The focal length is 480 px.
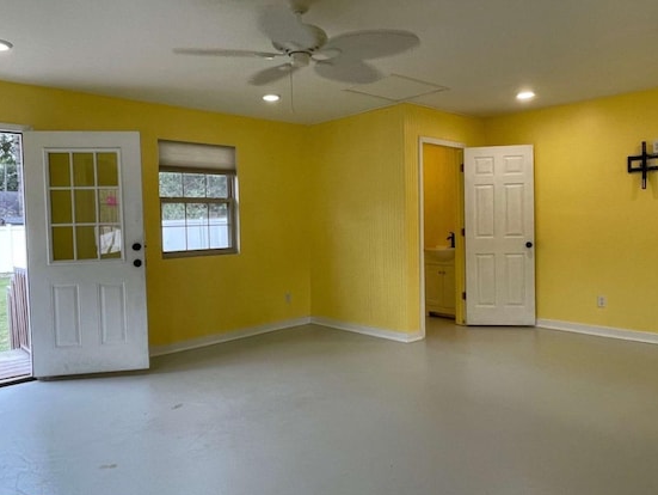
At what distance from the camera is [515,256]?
5.25 metres

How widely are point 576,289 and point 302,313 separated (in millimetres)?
3043

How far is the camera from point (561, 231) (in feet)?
16.5

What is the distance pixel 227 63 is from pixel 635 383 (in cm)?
372

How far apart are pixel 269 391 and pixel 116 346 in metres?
1.47

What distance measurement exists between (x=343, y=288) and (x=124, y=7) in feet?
11.9

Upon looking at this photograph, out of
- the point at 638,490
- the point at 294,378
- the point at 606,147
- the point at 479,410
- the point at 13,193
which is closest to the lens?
the point at 638,490

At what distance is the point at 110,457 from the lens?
257cm

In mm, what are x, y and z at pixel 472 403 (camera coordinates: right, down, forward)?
(943, 1024, 3139)

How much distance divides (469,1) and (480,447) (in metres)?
2.37

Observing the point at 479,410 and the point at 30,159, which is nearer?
the point at 479,410

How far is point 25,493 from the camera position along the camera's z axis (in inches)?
88.7

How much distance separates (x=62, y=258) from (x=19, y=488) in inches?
82.8

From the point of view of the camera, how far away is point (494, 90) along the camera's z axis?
428 cm

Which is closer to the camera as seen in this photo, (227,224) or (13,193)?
(227,224)

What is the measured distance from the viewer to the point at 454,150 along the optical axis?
5556mm

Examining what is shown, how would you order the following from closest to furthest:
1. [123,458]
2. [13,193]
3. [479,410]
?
[123,458] → [479,410] → [13,193]

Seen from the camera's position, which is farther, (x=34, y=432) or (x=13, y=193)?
(x=13, y=193)

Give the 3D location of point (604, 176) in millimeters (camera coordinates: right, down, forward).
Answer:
(2749, -708, 4685)

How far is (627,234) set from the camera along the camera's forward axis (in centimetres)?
456

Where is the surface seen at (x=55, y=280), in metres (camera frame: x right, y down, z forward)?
(-2.21, 0.26, 3.93)

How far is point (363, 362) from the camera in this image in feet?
13.5

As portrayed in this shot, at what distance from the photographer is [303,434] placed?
2.77 meters
